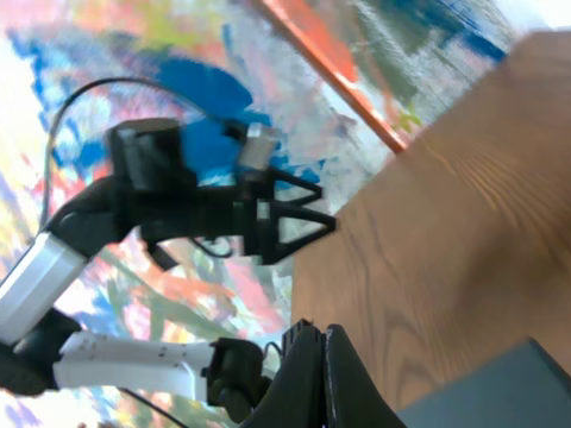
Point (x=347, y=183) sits 103 cm from the camera.
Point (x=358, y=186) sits 103 cm from the camera.
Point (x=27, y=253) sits 42 cm from the camera.
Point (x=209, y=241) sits 42 cm from the camera.
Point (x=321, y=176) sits 103 cm from the camera.
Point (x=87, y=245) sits 41 cm from the camera.
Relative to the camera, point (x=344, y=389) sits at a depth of 6 cm.
